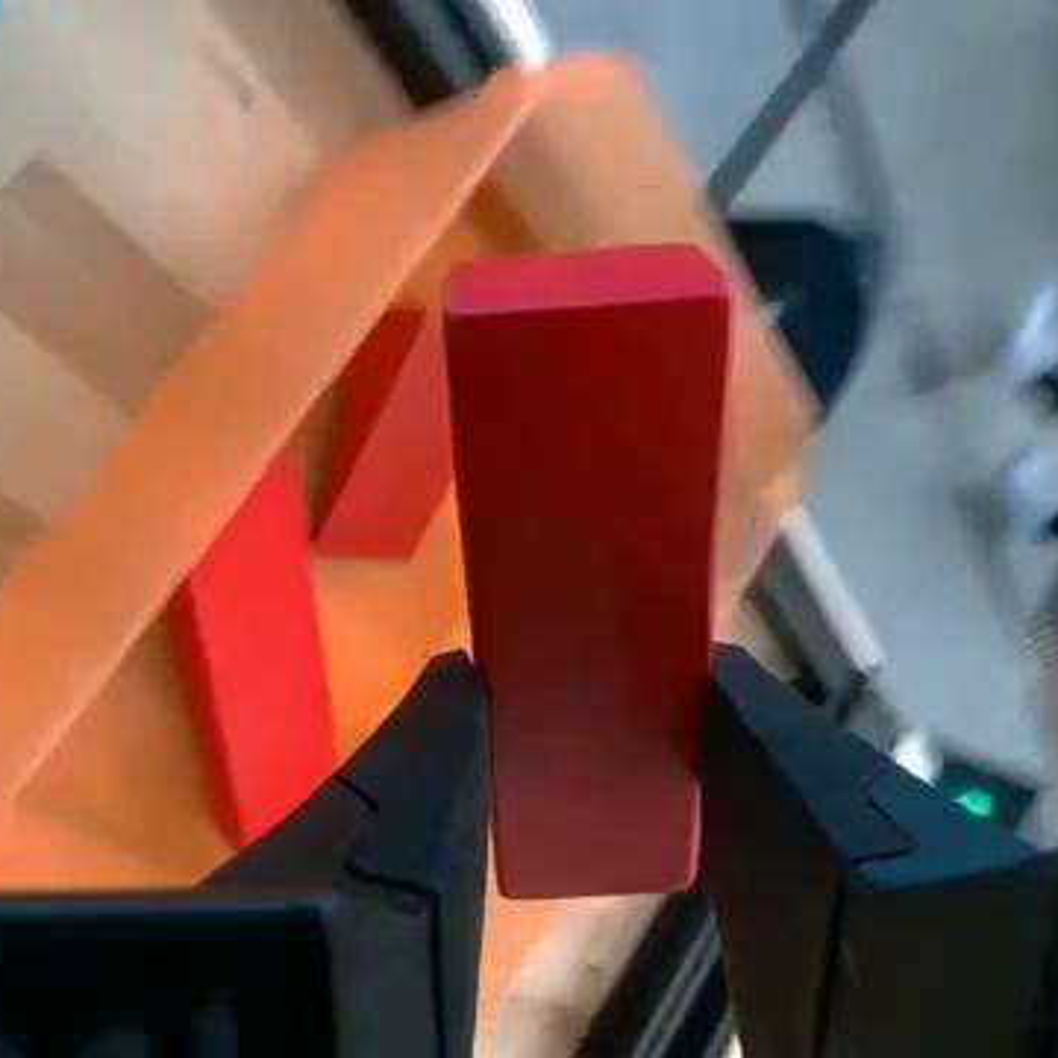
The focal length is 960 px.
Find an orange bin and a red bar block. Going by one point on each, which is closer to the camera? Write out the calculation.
Orange bin: at (57, 792), depth ~ 20.3 cm
Red bar block: at (586, 333), depth ~ 7.8 cm
Comparison: 7.8 < 20.3
Closer: red bar block
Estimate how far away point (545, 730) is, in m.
0.10
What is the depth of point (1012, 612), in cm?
279.6
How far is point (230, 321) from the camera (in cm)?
19.6
